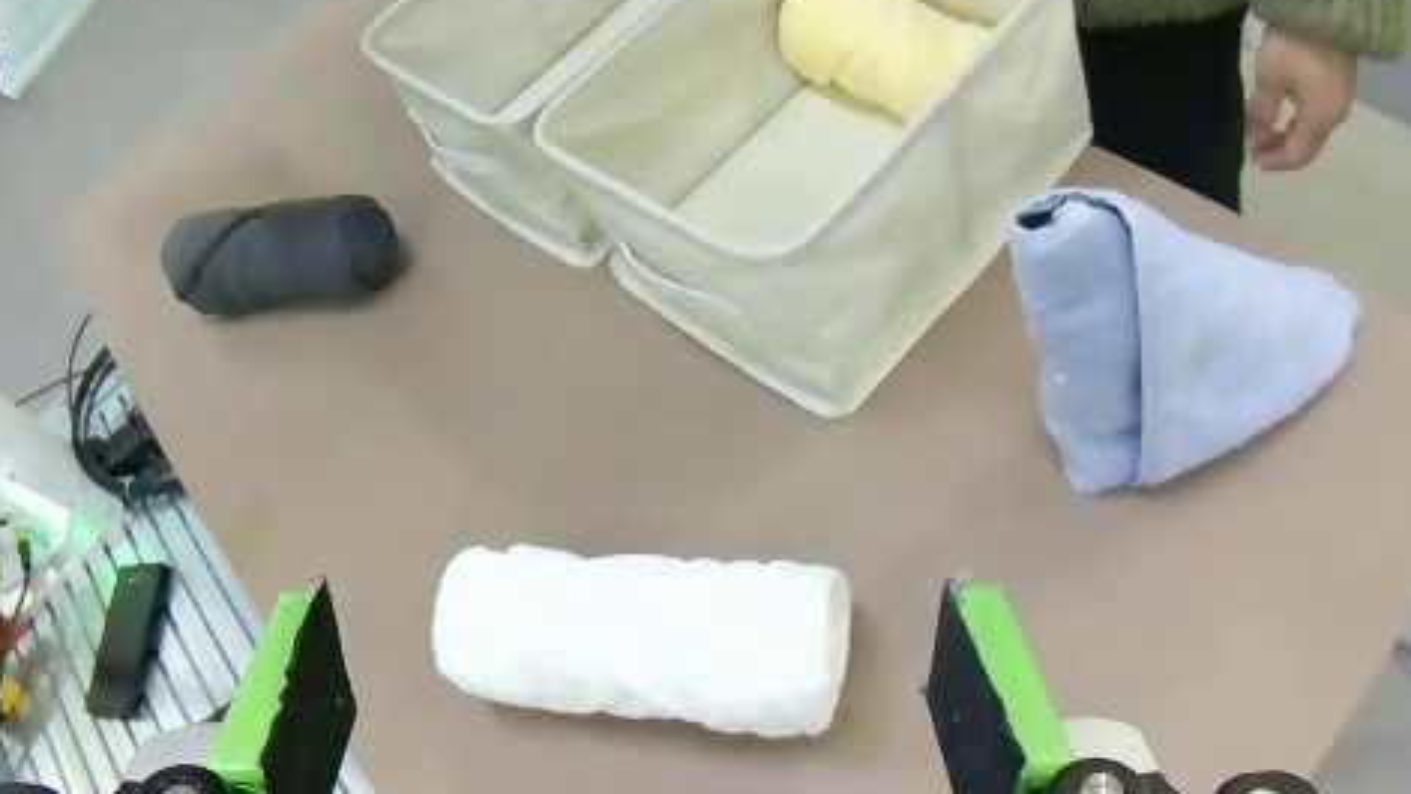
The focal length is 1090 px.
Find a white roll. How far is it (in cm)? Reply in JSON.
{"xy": [729, 648], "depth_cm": 47.4}
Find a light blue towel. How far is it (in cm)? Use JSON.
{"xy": [1184, 343], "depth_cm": 44.7}
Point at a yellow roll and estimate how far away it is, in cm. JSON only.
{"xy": [864, 37], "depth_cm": 68.2}
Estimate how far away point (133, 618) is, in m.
0.898
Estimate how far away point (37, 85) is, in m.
3.604
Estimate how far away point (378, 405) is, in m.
0.755
